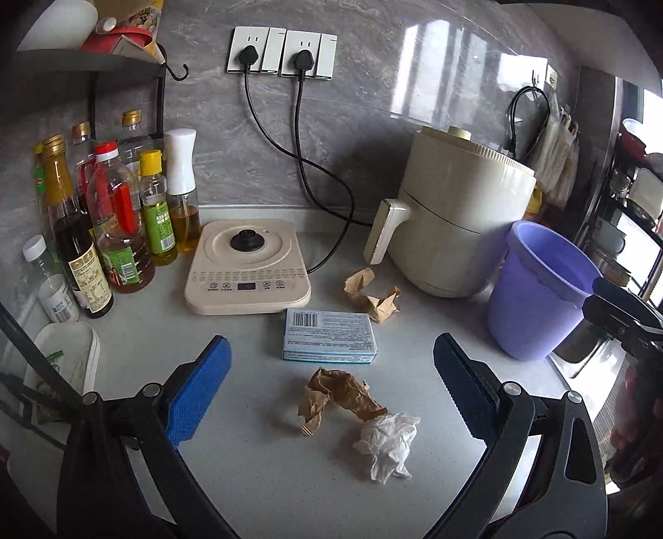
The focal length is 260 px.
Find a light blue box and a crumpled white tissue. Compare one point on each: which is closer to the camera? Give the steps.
Light blue box: at (329, 336), depth ≈ 28.5 cm
Crumpled white tissue: at (388, 441), depth ≈ 18.7 cm
Depths: 18.7 < 28.5
Closer to the camera: crumpled white tissue
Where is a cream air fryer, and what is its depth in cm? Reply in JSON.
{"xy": [460, 215], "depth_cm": 31.9}
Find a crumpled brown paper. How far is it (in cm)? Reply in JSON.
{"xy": [338, 397], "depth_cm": 22.3}
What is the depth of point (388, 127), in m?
0.43
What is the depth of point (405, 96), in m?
0.40
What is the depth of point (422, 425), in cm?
22.3
